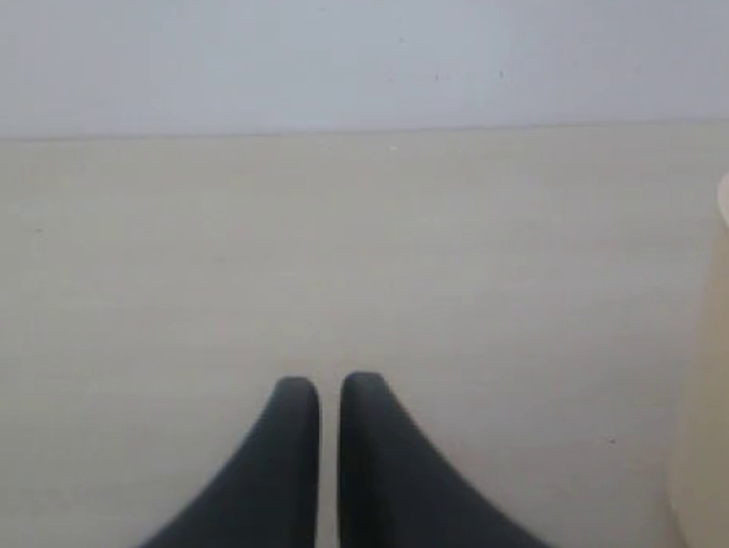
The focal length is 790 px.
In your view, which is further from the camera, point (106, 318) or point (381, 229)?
point (381, 229)

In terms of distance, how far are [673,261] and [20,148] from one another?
51.6cm

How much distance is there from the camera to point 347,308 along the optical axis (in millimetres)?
463

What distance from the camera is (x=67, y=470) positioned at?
1.198 ft

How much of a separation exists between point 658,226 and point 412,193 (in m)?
0.169

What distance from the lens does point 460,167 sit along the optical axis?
0.627 meters

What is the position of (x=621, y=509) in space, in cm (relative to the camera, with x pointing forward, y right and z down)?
(34.6, 10.8, 9.9)

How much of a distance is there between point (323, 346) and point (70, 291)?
167mm

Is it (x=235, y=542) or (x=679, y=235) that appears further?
(x=679, y=235)

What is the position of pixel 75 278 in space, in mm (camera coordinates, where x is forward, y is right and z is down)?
(493, -181, 3)

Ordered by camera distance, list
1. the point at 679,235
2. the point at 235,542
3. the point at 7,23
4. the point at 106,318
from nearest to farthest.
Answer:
the point at 235,542
the point at 106,318
the point at 679,235
the point at 7,23

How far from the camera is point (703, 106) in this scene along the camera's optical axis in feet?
2.305

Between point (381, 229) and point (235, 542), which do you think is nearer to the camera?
point (235, 542)

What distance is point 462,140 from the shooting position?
2.207ft

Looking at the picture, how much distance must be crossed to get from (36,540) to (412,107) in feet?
1.521

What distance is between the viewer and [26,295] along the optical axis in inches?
18.87

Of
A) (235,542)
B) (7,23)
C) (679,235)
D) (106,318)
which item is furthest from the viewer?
(7,23)

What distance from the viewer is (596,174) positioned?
0.620 meters

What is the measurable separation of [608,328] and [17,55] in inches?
19.58

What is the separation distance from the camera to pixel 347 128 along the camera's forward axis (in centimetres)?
68.6

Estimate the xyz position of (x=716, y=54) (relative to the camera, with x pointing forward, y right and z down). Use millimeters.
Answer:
(674, 290, -182)

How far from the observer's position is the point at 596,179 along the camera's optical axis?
2.007 ft
